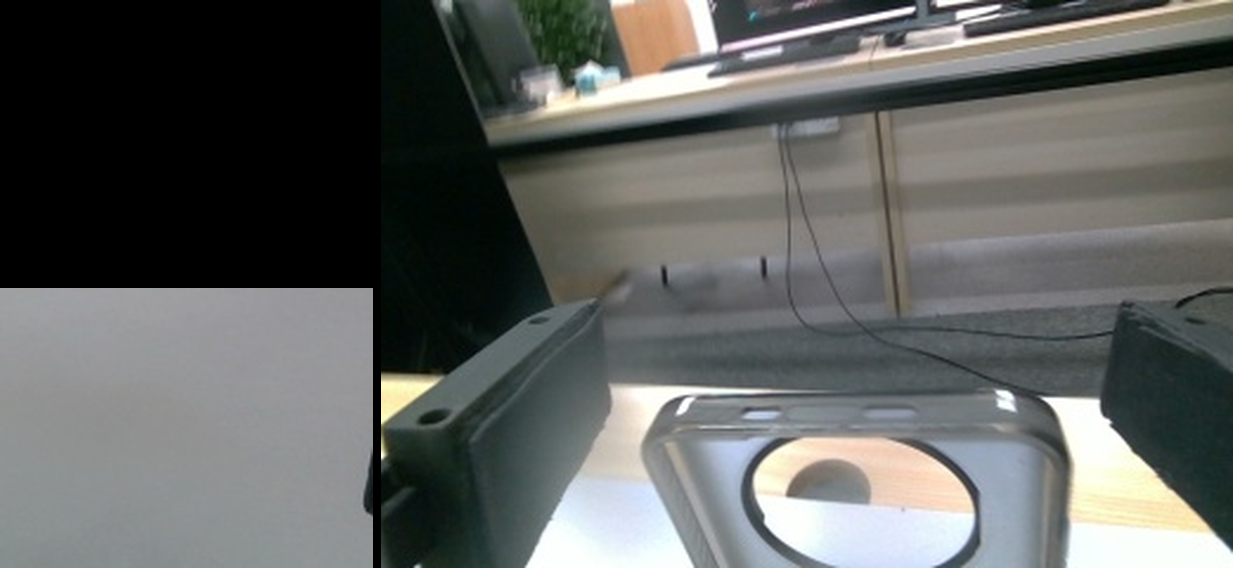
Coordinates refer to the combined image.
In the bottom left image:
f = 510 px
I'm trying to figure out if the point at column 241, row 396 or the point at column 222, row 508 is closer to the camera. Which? Should be the point at column 222, row 508.
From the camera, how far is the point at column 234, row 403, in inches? 10.8 inches or so.
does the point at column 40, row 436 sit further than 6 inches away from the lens yes
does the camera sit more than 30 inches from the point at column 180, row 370 no
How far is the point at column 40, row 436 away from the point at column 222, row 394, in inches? It comes to 4.0 inches.
